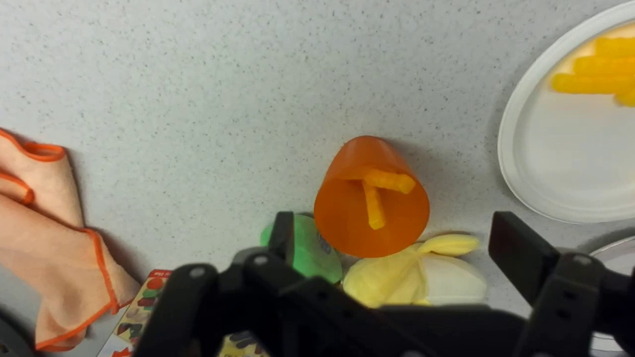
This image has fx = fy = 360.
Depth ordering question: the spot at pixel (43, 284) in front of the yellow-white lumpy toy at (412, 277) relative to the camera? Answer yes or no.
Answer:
No
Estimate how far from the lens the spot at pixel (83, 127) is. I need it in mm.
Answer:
320
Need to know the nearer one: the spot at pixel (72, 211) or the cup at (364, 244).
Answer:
cup at (364, 244)
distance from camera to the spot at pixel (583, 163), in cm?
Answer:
30.1
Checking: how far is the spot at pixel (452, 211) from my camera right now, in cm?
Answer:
33.9
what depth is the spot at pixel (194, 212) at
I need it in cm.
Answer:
35.6
